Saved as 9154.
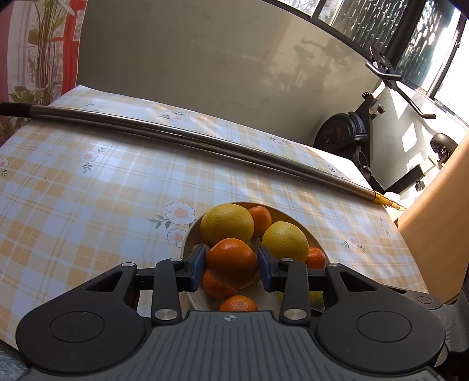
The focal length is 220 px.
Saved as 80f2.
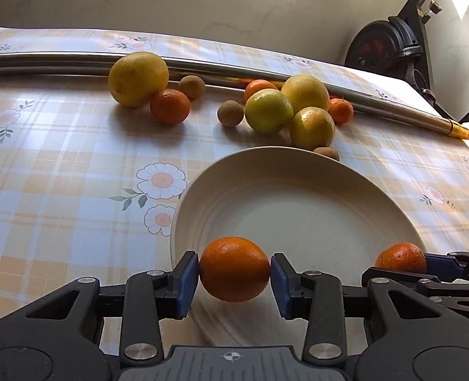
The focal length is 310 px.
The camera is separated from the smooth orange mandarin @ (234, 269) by 140 millimetres.
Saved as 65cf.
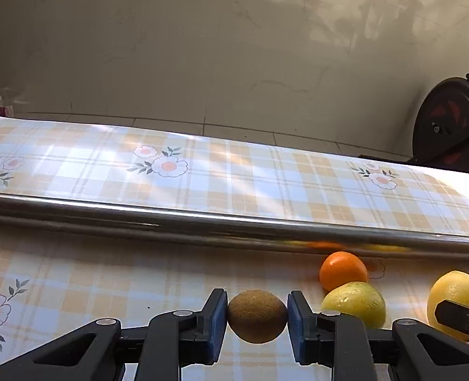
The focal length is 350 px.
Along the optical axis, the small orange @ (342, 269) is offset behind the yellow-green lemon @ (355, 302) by 38 millimetres.
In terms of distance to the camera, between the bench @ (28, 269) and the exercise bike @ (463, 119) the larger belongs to the exercise bike.
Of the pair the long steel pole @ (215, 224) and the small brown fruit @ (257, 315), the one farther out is the long steel pole.
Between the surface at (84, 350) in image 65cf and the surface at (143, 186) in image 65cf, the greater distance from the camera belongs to the surface at (143, 186) in image 65cf.
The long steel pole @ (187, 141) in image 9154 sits 378 millimetres from the camera.
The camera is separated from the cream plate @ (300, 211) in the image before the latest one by 249 millimetres.
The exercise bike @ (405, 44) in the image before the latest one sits 1034 millimetres from the camera.
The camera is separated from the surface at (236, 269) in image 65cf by 277 millimetres.
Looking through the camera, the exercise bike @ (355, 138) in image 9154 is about 1100 millimetres away.
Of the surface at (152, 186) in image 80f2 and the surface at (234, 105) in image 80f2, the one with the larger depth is the surface at (234, 105) in image 80f2.
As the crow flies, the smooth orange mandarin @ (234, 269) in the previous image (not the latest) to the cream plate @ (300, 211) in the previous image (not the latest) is 122 millimetres.
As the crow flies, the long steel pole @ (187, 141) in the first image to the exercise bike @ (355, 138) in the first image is 1108 millimetres.
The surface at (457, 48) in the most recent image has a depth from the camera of 1250 millimetres.
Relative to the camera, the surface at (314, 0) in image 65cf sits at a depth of 1158 millimetres.
